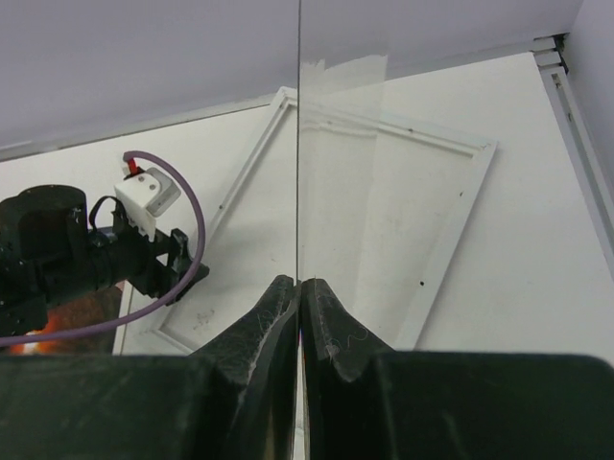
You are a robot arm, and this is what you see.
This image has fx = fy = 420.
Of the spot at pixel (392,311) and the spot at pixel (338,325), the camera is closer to the spot at pixel (338,325).
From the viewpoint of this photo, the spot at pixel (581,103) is 0.593 metres away.
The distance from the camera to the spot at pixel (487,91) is 0.610 metres.
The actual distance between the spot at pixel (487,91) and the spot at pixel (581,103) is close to 0.132 metres.
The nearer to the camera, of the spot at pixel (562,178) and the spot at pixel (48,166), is the spot at pixel (562,178).
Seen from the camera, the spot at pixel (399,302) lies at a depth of 0.527 metres.
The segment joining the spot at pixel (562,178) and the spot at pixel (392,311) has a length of 0.280 metres.
